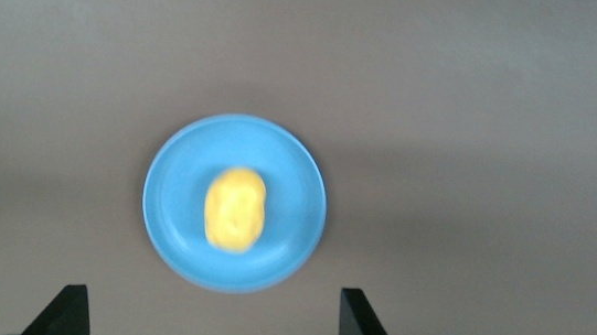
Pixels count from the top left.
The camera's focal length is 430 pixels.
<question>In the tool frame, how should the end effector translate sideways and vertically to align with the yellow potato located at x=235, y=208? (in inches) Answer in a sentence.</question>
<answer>Move the gripper 0.1 inches to the right and 1.5 inches down.</answer>
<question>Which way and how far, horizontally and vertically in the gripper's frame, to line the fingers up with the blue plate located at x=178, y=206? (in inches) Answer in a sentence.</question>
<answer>Move the gripper 2.5 inches to the left and 1.9 inches down.</answer>
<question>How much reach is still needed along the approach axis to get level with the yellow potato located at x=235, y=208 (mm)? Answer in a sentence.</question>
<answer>In the pointing direction, the distance still to close between the jaws and the yellow potato located at x=235, y=208 is 266 millimeters.</answer>
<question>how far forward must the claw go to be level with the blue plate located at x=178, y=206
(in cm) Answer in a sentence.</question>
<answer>Counting only the direction the gripper points, the blue plate located at x=178, y=206 is ahead of the jaw tips by 31.2 centimeters.</answer>
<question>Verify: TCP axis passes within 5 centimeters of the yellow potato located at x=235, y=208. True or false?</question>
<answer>true</answer>
